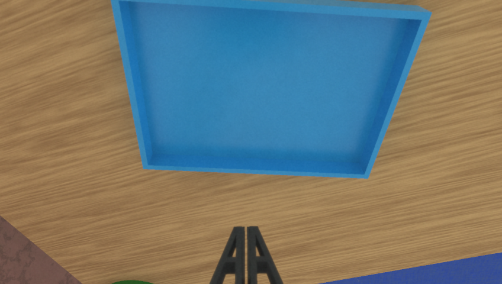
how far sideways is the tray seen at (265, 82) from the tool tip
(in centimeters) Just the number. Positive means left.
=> -1.4
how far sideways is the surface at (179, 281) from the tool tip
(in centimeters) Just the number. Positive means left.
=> 8.1
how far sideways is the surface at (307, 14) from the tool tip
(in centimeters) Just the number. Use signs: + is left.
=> -3.9
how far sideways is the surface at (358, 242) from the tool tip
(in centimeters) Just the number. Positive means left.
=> -11.8
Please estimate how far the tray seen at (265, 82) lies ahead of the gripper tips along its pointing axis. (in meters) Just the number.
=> 0.107
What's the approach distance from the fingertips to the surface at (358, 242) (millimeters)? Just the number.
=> 117
